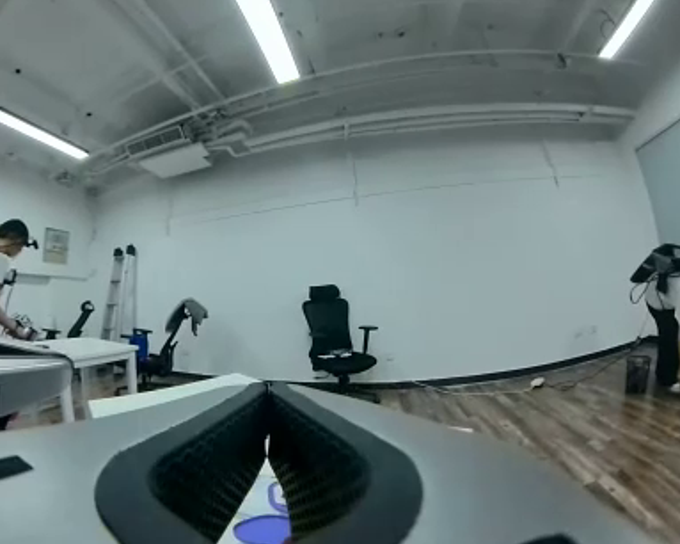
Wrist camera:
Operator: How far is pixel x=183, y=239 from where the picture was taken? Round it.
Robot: 119in
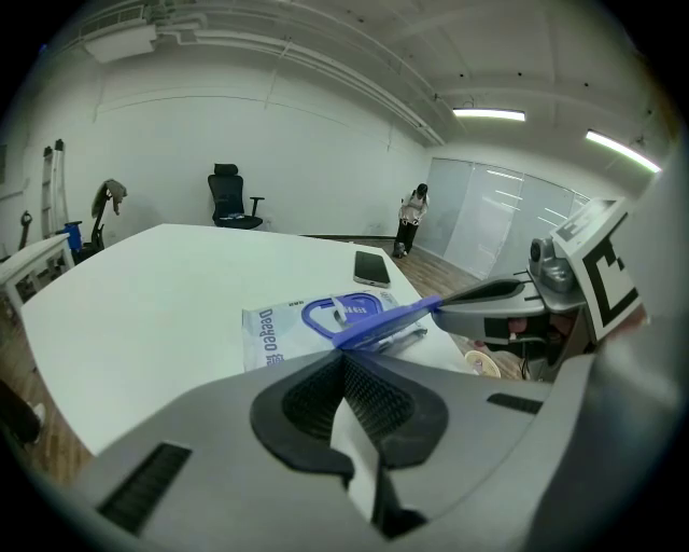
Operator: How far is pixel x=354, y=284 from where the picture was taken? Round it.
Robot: 12in
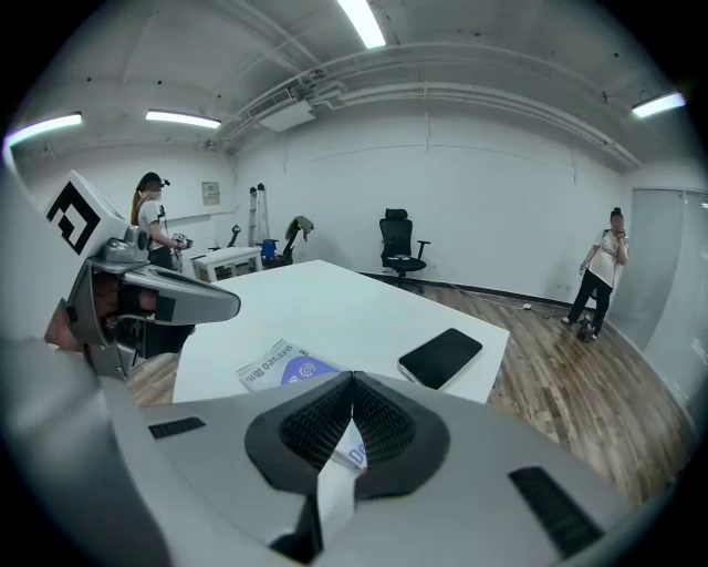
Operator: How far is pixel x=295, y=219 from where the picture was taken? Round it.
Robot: 89in
